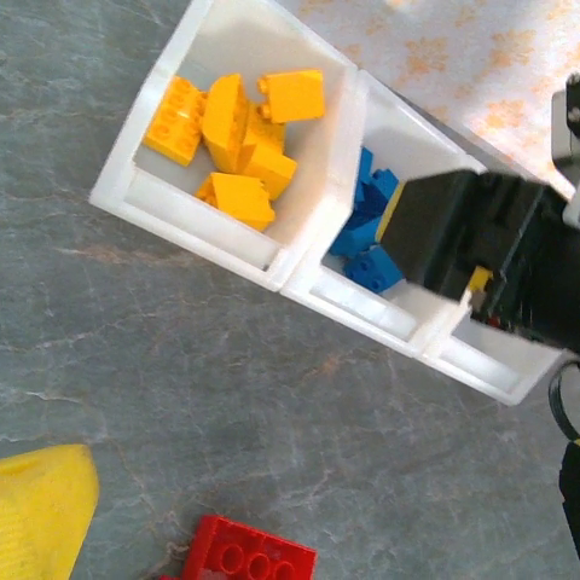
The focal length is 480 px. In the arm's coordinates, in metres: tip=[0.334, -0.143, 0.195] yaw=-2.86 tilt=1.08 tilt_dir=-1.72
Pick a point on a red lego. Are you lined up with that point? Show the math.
Red lego: at (237, 550)
Spot straight below the gripper: (89, 507)
Offset right in the image ~ 0.069 m
Offset up in the image ~ -0.018 m
Image right, in the arm's axes = (cos(yaw), sin(yaw)) = (cos(-2.86), sin(-2.86)) = (-0.961, -0.278)
Image up, in the arm's axes = (-sin(yaw), cos(yaw)) = (0.278, -0.961)
Move = offset right * image right + offset up * image up = 0.069 * (-0.961, -0.278) + (-0.018) * (0.278, -0.961) = (-0.071, -0.002) m
Goal = tip + move = (0.334, -0.143) + (-0.071, -0.002) = (0.263, -0.145) m
Distance to move = sqrt((-0.071)**2 + (-0.002)**2) = 0.071 m
Lined up (within 0.02 m)? 0.071 >= 0.02, so no
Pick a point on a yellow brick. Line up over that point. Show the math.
Yellow brick: at (294, 93)
Spot straight below the gripper: (89, 507)
Offset right in the image ~ 0.063 m
Offset up in the image ~ 0.261 m
Image right, in the arm's axes = (cos(yaw), sin(yaw)) = (cos(-2.86), sin(-2.86)) = (-0.961, -0.278)
Image up, in the arm's axes = (-sin(yaw), cos(yaw)) = (0.278, -0.961)
Move = offset right * image right + offset up * image up = 0.063 * (-0.961, -0.278) + 0.261 * (0.278, -0.961) = (0.012, -0.268) m
Goal = tip + move = (0.334, -0.143) + (0.012, -0.268) = (0.346, -0.411) m
Distance to move = sqrt(0.012**2 + (-0.268)**2) = 0.268 m
Already lined up (within 0.02 m)? 0.268 >= 0.02, so no
